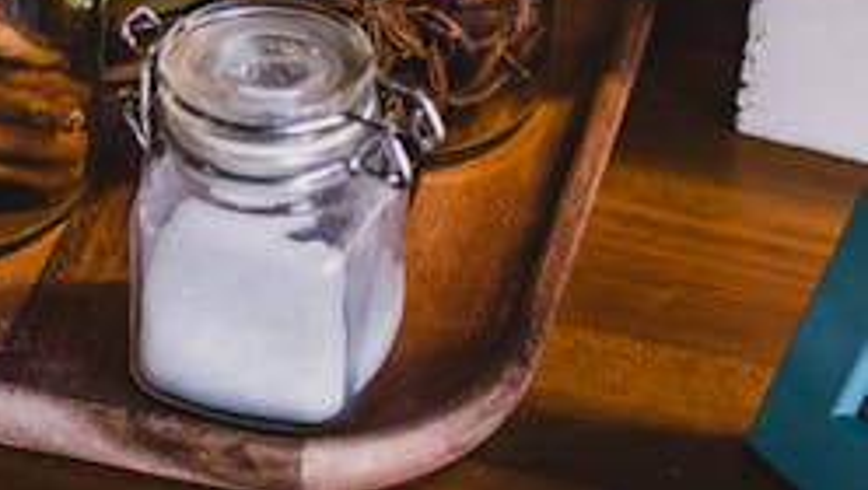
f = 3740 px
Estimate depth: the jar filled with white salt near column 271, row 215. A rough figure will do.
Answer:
About 717 millimeters
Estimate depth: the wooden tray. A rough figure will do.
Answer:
About 781 millimeters
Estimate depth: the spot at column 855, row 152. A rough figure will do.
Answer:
About 816 millimeters
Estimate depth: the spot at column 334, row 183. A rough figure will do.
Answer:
About 719 millimeters
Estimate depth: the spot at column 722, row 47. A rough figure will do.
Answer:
About 854 millimeters
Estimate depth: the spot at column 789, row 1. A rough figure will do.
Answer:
About 801 millimeters
